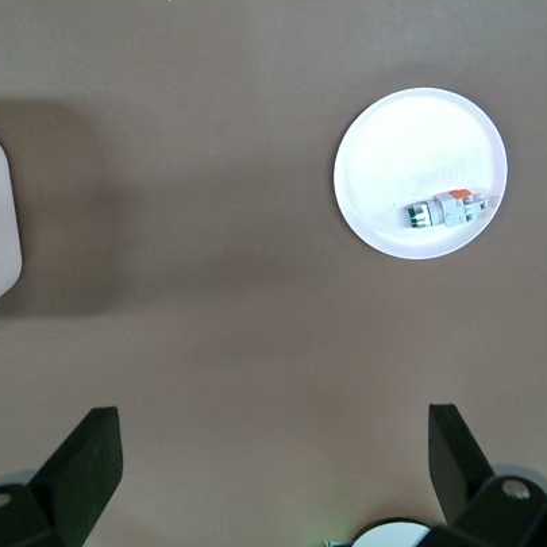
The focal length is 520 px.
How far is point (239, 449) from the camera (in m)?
0.666
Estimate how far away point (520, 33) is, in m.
0.537
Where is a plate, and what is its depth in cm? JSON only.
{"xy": [422, 142], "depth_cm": 56.4}
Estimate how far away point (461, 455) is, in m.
0.119
